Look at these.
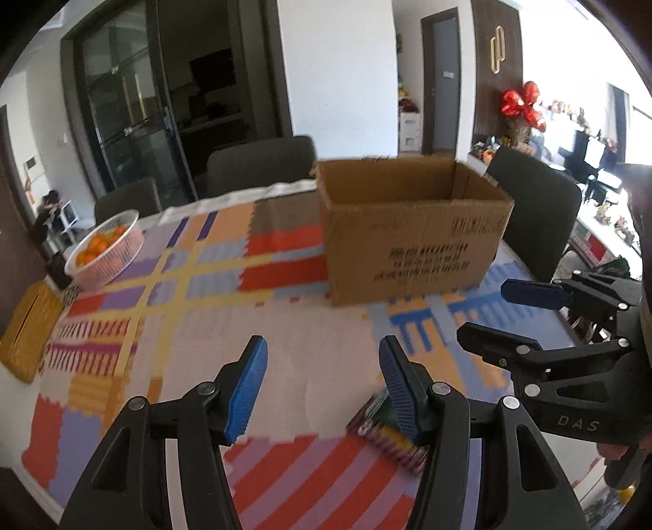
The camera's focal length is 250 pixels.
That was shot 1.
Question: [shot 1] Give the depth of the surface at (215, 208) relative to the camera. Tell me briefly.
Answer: About 60.9 cm from the camera.

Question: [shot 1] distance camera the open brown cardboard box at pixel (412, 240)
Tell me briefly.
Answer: Somewhere near 25.7 cm.

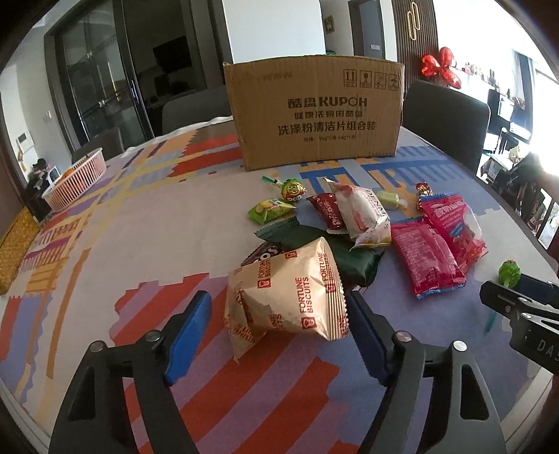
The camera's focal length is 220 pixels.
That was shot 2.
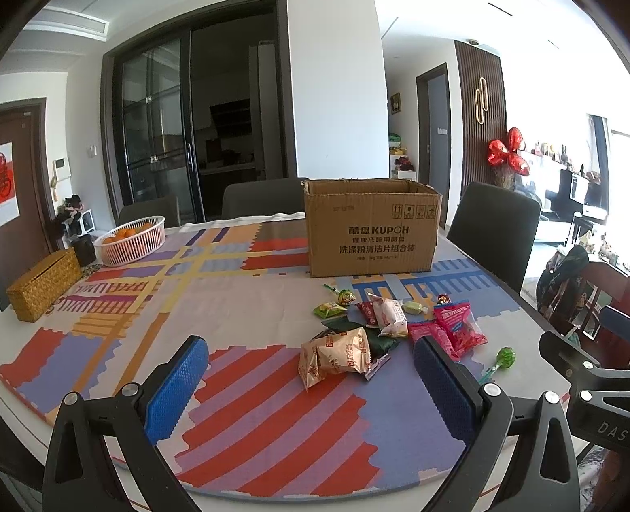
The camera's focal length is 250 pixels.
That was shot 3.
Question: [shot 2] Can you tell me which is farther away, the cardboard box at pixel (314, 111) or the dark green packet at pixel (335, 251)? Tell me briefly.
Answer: The cardboard box, by depth.

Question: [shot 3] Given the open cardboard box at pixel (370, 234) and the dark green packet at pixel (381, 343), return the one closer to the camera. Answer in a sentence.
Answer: The closer one is the dark green packet.

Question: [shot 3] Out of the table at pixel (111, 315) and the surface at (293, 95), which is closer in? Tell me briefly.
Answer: The table at pixel (111, 315).

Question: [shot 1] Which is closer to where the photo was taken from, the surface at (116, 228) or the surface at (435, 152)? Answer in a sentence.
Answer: I'd say the surface at (116, 228).

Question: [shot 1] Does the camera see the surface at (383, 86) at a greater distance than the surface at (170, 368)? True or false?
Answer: True.

